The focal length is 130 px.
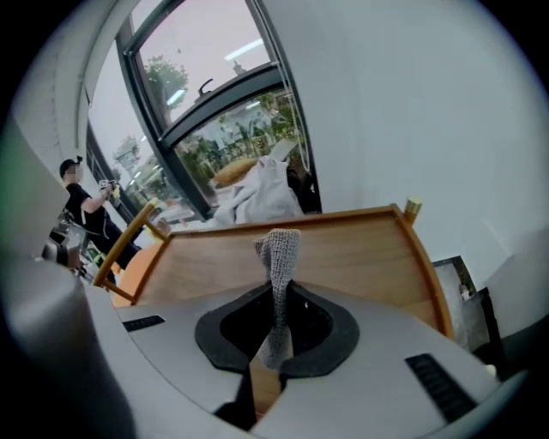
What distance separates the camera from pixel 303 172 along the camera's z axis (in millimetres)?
609

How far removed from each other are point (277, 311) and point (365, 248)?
0.500 ft

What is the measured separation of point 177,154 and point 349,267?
112.7 cm

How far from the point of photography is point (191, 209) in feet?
2.991

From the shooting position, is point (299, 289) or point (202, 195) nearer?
point (299, 289)

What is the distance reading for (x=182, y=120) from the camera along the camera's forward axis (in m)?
0.504

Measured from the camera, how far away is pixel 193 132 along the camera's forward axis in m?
0.617

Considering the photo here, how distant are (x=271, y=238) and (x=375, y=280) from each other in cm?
14.5

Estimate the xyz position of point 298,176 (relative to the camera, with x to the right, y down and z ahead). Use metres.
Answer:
(0.084, -0.192, 0.580)

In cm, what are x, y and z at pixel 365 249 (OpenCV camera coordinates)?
(12.5, 4.6, 16.6)

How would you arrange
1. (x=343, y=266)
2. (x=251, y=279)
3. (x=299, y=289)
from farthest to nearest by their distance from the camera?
(x=251, y=279) → (x=343, y=266) → (x=299, y=289)

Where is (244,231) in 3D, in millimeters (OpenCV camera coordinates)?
(-76, 31, 277)

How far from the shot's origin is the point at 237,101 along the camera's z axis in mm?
451

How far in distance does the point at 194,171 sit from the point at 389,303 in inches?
46.79

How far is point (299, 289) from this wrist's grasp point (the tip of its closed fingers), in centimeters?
3.1

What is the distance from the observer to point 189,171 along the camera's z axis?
32.58 inches

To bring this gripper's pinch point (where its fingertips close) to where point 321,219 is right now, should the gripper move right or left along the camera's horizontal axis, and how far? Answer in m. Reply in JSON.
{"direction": "right", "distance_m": 0.080}

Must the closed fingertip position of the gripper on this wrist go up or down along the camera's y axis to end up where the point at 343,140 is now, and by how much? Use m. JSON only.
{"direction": "up", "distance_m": 0.238}

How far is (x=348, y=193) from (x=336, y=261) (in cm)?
26.1

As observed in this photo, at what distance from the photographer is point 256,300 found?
0.246 feet

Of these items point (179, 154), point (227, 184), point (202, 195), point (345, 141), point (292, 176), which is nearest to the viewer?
point (345, 141)

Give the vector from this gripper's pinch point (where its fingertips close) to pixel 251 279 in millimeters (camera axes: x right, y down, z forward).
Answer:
(-38, 46, 86)

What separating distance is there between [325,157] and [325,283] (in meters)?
0.284

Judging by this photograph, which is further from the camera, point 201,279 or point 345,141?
point 345,141

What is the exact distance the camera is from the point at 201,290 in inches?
8.02

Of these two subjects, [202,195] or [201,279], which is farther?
[202,195]

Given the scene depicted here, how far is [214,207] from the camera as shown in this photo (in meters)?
1.025
